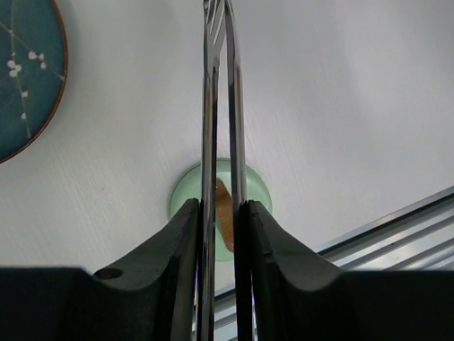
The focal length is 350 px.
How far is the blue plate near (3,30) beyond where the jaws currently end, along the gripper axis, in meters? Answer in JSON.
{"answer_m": 0.20}

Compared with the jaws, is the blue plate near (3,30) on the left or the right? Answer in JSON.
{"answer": "left"}

